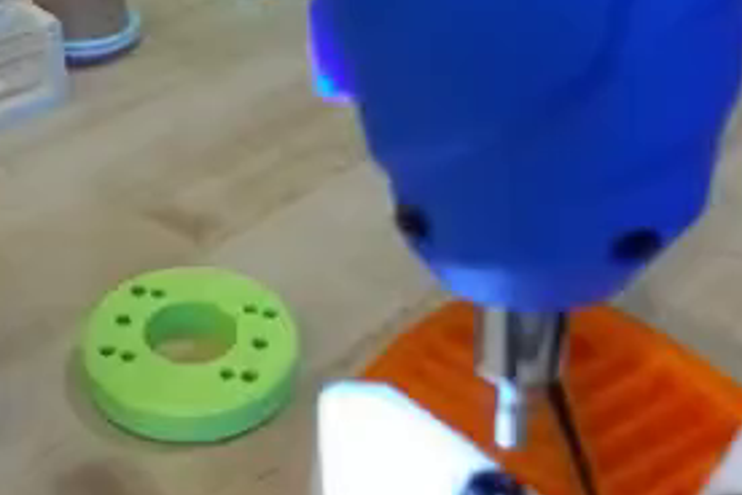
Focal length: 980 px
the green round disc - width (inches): 3.3
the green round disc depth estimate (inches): 16.3
